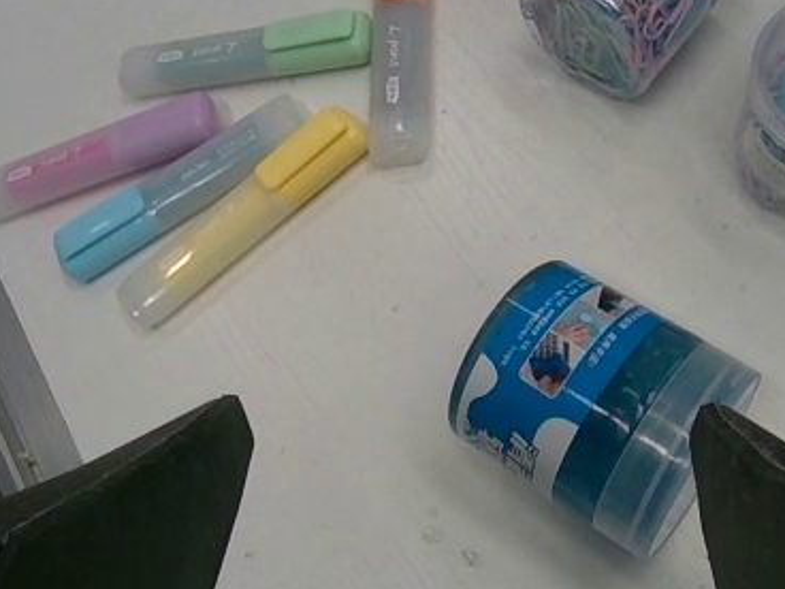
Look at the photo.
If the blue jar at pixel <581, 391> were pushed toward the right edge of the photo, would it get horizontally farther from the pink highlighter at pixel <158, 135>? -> yes
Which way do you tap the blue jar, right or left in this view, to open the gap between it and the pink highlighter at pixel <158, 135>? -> right
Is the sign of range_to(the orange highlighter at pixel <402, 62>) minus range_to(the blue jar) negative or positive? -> positive
